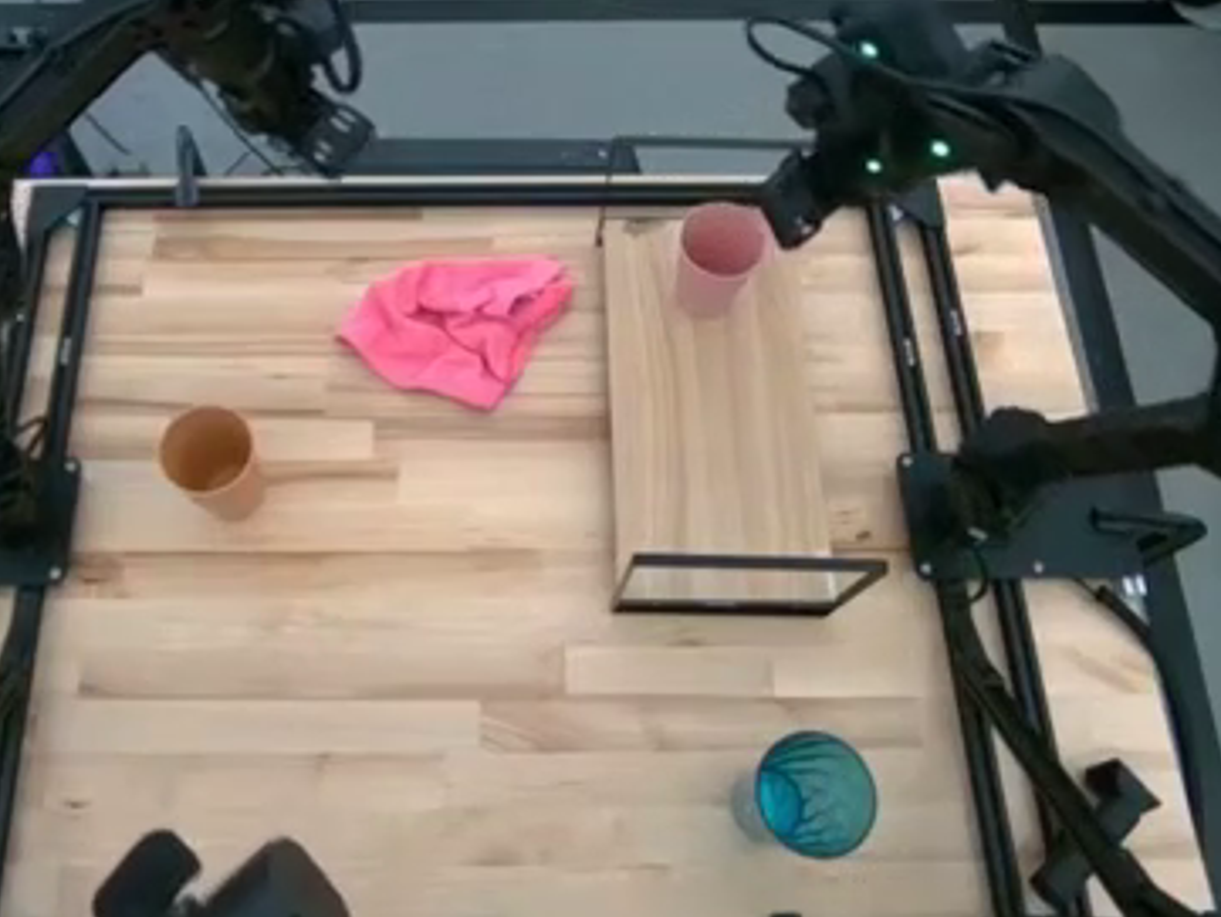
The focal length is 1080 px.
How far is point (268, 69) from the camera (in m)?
0.787
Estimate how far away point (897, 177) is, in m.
0.787
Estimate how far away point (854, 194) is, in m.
0.827
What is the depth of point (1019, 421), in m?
0.902
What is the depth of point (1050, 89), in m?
0.668
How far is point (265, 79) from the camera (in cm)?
79.2
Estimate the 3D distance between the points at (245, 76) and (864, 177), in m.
0.463
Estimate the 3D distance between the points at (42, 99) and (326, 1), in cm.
25.0
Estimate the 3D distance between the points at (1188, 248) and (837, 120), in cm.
24.9
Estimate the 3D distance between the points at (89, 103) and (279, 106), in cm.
16.4
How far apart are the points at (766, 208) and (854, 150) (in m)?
0.078
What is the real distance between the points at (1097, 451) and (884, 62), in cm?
34.0
